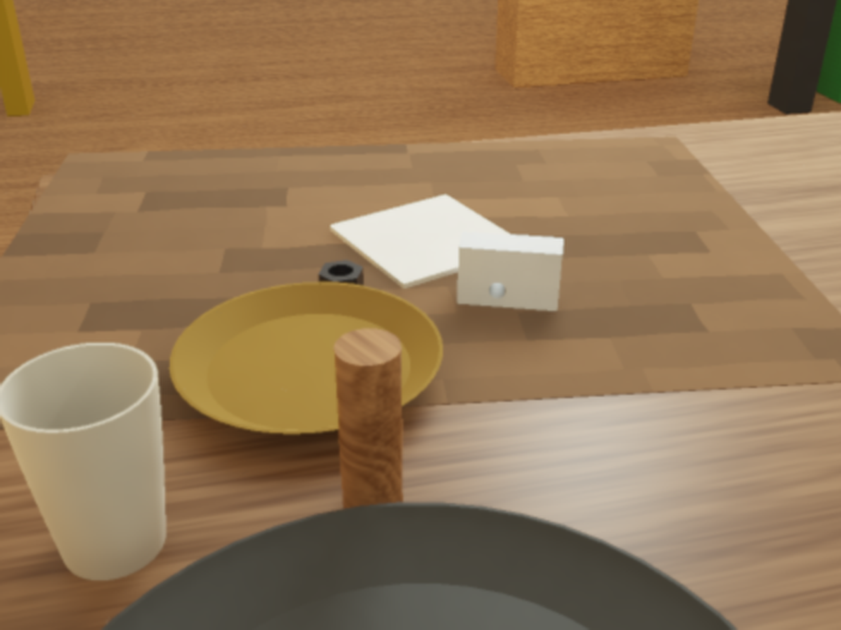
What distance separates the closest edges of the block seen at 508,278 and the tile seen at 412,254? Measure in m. 0.02
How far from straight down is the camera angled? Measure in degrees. 59
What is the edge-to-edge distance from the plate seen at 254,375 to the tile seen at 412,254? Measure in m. 0.03
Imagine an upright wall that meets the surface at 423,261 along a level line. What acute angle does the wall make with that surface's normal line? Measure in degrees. 0
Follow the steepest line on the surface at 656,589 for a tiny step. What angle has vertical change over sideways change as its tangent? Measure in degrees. 32
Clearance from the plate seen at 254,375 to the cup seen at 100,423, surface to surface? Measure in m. 0.05
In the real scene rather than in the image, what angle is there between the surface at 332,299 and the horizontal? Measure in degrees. 37
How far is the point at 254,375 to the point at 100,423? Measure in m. 0.17
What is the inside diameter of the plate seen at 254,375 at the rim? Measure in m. 0.14
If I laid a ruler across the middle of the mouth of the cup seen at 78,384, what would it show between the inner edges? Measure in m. 0.06
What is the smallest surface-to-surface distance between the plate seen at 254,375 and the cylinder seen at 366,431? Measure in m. 0.02
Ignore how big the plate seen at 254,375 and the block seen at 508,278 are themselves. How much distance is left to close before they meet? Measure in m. 0.04
